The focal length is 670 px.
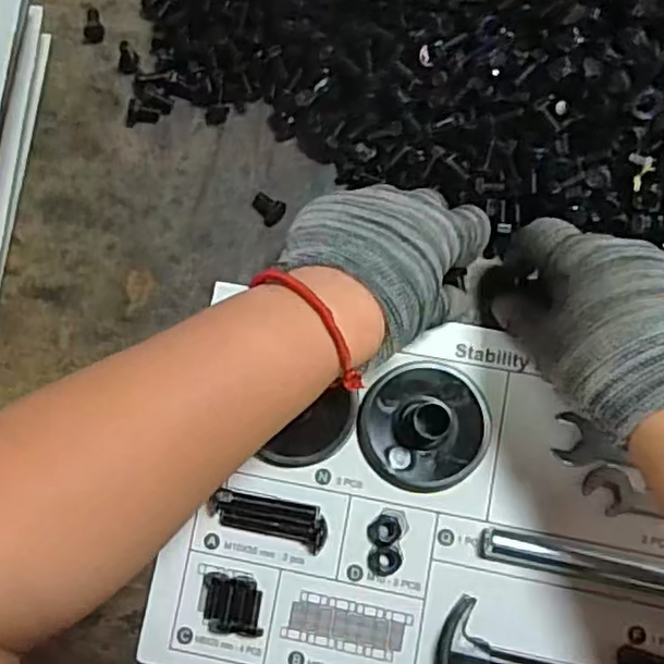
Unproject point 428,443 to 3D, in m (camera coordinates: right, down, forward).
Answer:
(0.051, 0.066, 0.393)

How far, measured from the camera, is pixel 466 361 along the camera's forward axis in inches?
16.09

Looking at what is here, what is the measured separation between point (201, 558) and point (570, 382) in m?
0.216

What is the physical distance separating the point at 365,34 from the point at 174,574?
12.88 inches

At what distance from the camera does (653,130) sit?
0.397 m

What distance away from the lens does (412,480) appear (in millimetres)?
389

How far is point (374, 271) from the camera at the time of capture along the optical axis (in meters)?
0.326

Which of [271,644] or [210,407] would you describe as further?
[271,644]

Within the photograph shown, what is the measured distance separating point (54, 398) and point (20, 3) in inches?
9.55

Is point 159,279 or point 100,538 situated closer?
point 100,538

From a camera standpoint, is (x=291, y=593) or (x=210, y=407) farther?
(x=291, y=593)

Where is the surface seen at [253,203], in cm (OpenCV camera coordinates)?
(-5.3, -7.8, 42.6)

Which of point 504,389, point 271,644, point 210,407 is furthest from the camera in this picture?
point 504,389

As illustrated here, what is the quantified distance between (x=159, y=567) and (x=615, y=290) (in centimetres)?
27.5

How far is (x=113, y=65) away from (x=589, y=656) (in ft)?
1.493

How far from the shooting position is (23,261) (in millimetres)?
409

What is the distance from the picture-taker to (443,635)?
0.371m

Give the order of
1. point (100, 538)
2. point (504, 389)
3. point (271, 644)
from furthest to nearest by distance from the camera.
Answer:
point (504, 389), point (271, 644), point (100, 538)

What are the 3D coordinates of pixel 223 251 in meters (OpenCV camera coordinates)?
(-0.071, -0.048, 0.419)

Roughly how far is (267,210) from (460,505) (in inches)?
8.25

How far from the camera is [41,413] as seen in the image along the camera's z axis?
0.253 meters

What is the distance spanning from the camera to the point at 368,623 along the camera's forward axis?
372 millimetres

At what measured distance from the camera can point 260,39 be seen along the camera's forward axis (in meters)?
0.426
